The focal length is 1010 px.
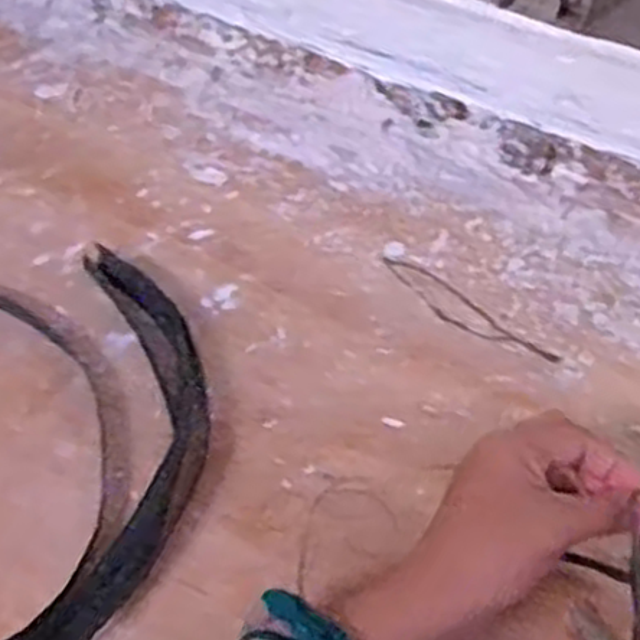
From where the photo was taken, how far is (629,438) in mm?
546

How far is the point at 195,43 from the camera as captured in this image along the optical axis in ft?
2.65

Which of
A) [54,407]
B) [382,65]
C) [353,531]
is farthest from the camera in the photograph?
[382,65]

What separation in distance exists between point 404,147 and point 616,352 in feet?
0.70

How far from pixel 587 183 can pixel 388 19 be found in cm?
18.5

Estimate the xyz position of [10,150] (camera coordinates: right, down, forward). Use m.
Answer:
(-0.214, -0.117, 0.716)

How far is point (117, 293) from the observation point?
2.041ft

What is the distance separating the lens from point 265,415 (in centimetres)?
56.0

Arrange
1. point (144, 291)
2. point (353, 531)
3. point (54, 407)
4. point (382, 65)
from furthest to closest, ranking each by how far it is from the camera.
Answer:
point (382, 65) → point (144, 291) → point (54, 407) → point (353, 531)

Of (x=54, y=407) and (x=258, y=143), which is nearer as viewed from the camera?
(x=54, y=407)

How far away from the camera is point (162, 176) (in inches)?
27.33

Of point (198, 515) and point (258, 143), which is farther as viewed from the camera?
point (258, 143)

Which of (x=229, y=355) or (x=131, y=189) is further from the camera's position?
(x=131, y=189)

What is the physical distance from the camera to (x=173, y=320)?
610 millimetres

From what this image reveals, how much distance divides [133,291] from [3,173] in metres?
0.15

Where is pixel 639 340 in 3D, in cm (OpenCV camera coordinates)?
(19.0, 1.2, 59.5)

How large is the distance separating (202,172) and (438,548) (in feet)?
1.15

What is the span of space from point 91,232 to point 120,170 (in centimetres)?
6.1

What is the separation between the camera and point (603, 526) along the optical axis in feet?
1.44

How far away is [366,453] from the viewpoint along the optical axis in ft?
1.79

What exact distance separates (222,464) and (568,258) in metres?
0.26

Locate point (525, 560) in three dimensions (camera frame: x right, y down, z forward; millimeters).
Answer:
(90, 105, 436)

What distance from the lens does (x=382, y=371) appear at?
0.58 metres
